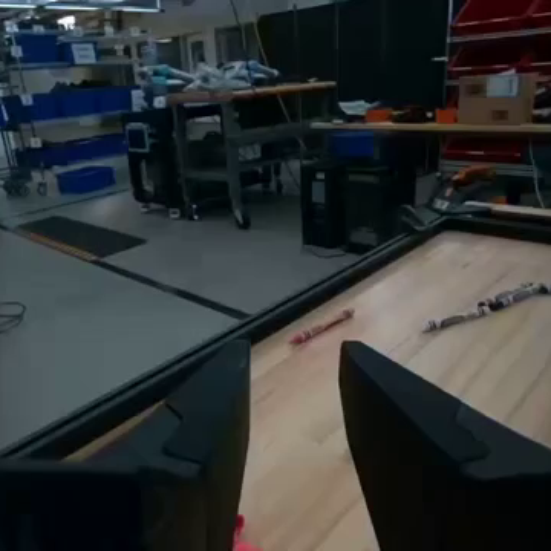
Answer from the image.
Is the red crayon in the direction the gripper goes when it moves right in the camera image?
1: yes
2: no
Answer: 1
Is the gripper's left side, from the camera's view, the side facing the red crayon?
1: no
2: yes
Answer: 1
